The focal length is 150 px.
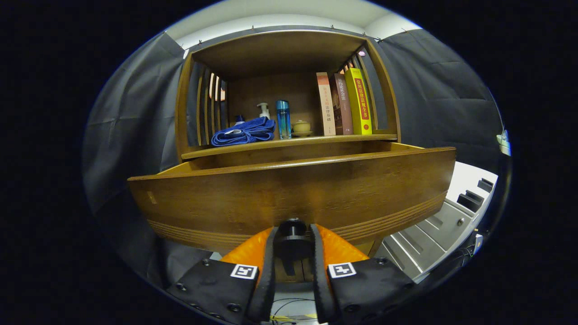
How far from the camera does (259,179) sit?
0.147 meters

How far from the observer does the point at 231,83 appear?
58.3cm

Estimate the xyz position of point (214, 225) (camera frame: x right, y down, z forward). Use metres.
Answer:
(-0.098, 0.082, 0.152)

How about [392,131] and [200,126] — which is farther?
[200,126]

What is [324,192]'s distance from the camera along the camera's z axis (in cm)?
15.3

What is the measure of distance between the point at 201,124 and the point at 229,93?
328 mm

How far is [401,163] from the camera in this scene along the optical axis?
0.150 metres

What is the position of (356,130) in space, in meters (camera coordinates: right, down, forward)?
(0.214, -0.147, 0.458)

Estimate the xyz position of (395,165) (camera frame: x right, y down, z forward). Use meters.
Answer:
(0.125, -0.003, 0.151)

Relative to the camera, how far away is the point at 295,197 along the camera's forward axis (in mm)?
152

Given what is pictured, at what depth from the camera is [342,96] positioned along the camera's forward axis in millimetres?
448

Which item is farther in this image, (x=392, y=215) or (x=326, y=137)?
(x=326, y=137)

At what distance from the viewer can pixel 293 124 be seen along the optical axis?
22.37 inches

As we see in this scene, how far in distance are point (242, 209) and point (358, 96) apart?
47.9 centimetres

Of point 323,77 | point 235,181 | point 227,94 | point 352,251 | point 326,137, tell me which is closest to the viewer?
point 352,251

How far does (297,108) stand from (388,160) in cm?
57.0

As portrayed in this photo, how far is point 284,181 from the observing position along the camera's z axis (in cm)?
14.8

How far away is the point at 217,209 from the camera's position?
0.490 ft

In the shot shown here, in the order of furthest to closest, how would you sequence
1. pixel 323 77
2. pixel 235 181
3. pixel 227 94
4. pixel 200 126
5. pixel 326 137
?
pixel 227 94, pixel 323 77, pixel 200 126, pixel 326 137, pixel 235 181

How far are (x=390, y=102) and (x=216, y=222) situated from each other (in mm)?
461

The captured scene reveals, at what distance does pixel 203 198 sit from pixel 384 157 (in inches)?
8.52

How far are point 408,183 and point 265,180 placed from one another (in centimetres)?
18.7

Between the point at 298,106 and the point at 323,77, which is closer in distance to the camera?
the point at 323,77
